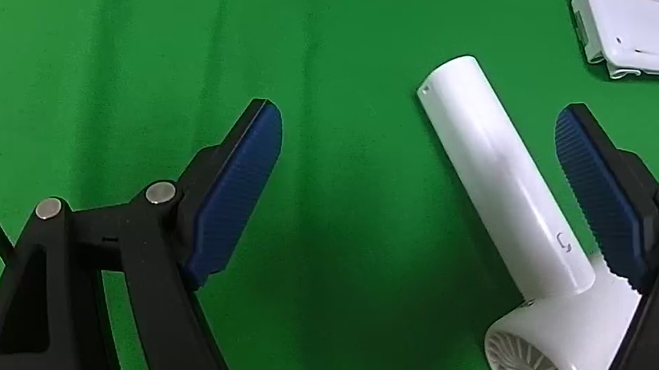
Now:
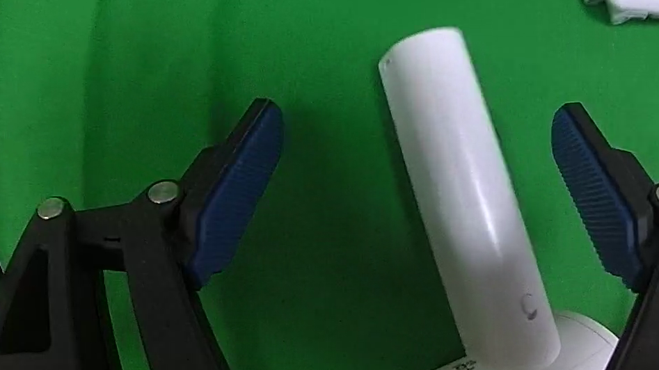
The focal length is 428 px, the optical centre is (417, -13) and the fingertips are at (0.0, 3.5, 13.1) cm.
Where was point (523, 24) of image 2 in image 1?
[538, 78]
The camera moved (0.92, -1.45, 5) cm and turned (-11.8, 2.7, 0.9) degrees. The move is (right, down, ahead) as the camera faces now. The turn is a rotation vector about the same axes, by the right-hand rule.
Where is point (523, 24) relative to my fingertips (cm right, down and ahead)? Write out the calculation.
In image 1: (538, 78)
Lens distortion: too large to triangulate
Depth ≈ 18.0 cm
Right of the camera = (x - centre x) · depth / focal length = (523 - 417) · 18.0 / 428 = 4.5 cm
Down from the camera = (y - centre y) · depth / focal length = (24 - (-13)) · 18.0 / 428 = 1.6 cm
Offset = (right, down, depth) - fingertips = (4.5, 1.6, 18.0) - (0.0, 3.5, 13.1) = (4.5, -1.9, 4.9) cm
Between the fingers? no
